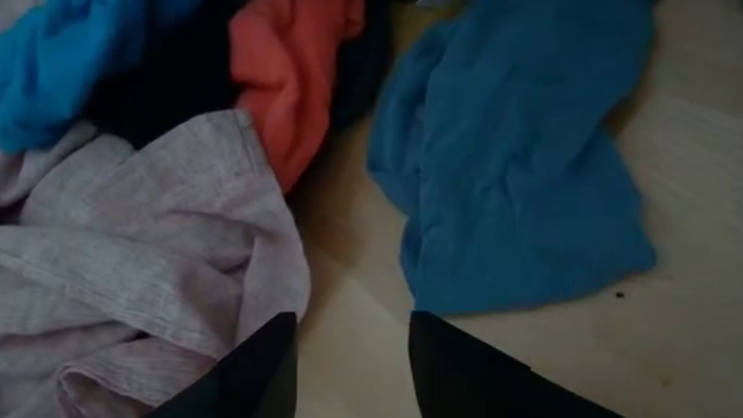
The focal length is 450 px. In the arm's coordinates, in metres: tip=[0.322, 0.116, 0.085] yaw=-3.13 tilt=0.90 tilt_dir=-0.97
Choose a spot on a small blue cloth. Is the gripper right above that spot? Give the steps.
Small blue cloth: pixel (517, 151)
Spot straight below the gripper: (467, 361)
Error right in the picture ≈ 0.035 m
Error up in the picture ≈ 0.068 m
Picture right, in the arm's axes = (cos(yaw), sin(yaw)) = (cos(-3.13), sin(-3.13)) = (-1.000, -0.012)
Picture up, in the arm's axes = (-sin(yaw), cos(yaw)) = (0.012, -1.000)
Move = error right × picture right + error up × picture up = 0.035 × (-1.000, -0.012) + 0.068 × (0.012, -1.000) = (-0.034, -0.068) m
New position = tip + move = (0.322, 0.116) + (-0.034, -0.068) = (0.288, 0.048) m
Distance to move = √((-0.034)² + (-0.068)²) = 0.076 m
Lined up (within 0.02 m)? 0.076 ≥ 0.02, so no
